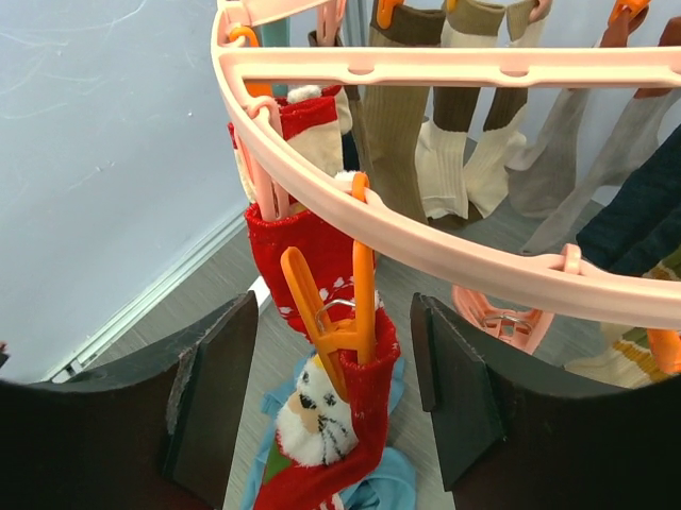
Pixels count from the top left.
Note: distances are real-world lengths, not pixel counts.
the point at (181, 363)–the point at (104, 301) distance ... 0.615 m.
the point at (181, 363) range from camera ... 0.082 m.
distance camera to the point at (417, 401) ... 0.482 m.
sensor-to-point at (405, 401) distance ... 0.483 m.
